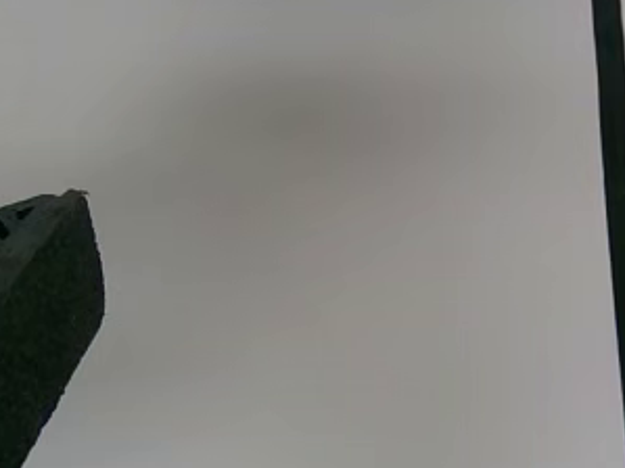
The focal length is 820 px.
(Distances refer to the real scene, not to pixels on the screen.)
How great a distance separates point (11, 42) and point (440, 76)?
0.880ft

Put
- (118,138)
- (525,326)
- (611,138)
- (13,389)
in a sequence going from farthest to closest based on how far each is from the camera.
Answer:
(118,138) > (611,138) > (525,326) > (13,389)

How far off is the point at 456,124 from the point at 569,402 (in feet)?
0.56

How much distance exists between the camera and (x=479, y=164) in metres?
0.47

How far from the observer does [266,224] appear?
1.547 feet

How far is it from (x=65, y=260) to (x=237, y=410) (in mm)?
339

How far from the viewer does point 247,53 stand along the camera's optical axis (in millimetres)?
513

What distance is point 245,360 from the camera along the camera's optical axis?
0.45 m

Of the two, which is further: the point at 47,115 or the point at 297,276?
the point at 47,115

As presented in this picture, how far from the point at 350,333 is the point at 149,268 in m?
0.12

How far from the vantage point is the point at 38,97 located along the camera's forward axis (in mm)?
520

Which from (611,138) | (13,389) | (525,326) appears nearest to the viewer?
(13,389)

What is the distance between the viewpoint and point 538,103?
47.7cm

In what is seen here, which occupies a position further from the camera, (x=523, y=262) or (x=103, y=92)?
(x=103, y=92)

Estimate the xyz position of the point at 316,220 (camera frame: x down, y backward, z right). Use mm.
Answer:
(-8, -469, 3)

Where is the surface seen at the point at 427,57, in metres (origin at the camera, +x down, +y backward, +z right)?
(-0.109, -0.497, 0.071)

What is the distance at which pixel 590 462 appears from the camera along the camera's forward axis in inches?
15.94

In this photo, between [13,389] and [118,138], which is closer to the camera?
[13,389]

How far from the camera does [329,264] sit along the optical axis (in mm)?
458

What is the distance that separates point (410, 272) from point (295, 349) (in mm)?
73

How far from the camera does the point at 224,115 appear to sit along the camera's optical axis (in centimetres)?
49.9

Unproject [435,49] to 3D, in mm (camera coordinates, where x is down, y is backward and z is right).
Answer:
(-115, -498, 76)

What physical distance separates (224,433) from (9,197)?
0.619 feet
